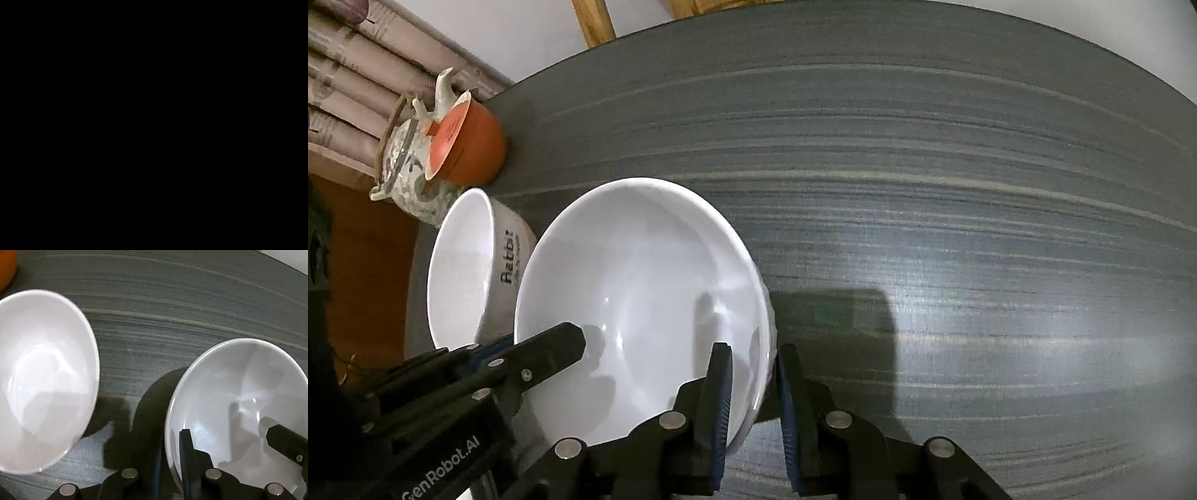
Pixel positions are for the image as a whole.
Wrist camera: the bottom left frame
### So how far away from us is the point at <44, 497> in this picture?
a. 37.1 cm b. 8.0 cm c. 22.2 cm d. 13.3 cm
d. 13.3 cm

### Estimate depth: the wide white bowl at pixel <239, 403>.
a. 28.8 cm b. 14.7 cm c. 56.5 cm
b. 14.7 cm

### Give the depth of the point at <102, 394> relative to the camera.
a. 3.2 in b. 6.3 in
b. 6.3 in

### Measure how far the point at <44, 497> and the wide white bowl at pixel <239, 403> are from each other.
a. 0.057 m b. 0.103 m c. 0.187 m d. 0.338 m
c. 0.187 m

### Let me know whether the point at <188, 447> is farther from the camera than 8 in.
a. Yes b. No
b. No

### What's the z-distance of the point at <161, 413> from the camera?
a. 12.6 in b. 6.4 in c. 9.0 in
b. 6.4 in

